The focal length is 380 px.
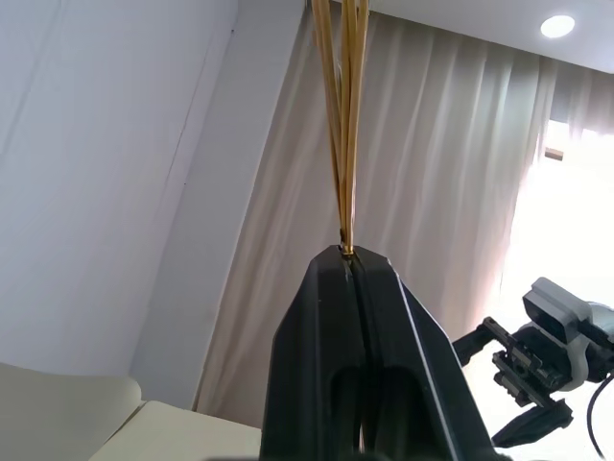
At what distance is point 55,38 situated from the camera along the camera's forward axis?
0.740 meters

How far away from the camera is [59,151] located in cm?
81.5

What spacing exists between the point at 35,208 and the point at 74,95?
0.260 m

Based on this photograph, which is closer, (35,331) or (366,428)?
(366,428)

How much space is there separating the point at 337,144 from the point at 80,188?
982mm

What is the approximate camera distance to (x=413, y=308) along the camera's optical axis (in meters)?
0.070

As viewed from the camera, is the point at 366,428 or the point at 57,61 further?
the point at 57,61

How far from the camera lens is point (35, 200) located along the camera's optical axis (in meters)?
0.792

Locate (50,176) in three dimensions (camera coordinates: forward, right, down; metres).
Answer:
(0.810, -0.556, -0.124)

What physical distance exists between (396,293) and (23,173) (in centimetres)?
90.9

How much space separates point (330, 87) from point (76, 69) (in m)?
0.932

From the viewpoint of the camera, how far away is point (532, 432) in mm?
288

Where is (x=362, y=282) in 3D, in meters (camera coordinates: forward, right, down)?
(0.074, 0.011, 0.010)

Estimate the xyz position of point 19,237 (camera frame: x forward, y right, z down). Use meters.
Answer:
(0.775, -0.597, 0.009)

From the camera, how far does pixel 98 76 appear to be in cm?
86.1

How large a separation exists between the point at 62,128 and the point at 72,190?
144 mm

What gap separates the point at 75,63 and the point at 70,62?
13 millimetres

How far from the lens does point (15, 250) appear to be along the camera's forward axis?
2.538 feet

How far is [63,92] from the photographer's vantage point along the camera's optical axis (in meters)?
0.790

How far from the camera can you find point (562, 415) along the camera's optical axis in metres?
0.288
